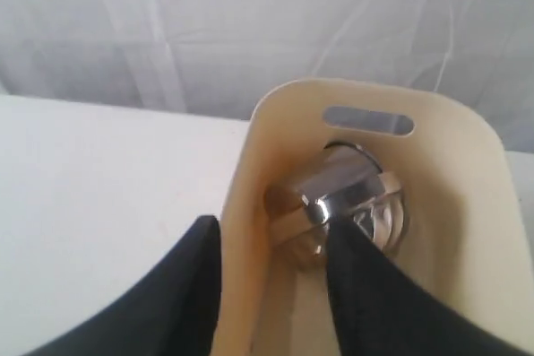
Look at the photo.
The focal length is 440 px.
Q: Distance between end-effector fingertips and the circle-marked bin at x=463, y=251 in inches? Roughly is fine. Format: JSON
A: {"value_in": 11}
